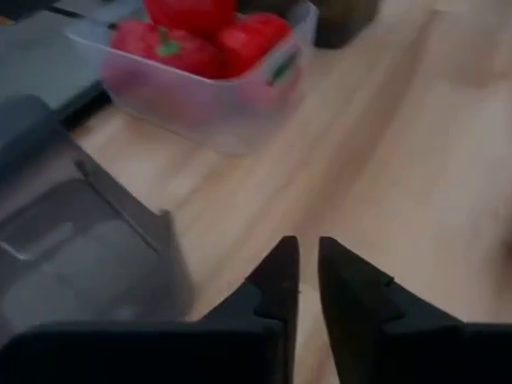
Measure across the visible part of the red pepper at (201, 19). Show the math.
True span ≈ 7.3 cm
Opposite edges: (150, 19), (234, 19)
Span in pixels = 234 - 150 = 84 px
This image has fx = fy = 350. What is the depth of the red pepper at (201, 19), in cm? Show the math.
Distance from the camera = focal length × true span / span in pixels = 350 × 7.3 / 84 = 30.4 cm
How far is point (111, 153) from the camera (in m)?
0.320
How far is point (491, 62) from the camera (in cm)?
36.9
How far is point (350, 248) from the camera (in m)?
0.243
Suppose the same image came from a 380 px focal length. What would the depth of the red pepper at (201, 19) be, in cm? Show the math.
Distance from the camera = focal length × true span / span in pixels = 380 × 7.3 / 84 = 33.0 cm
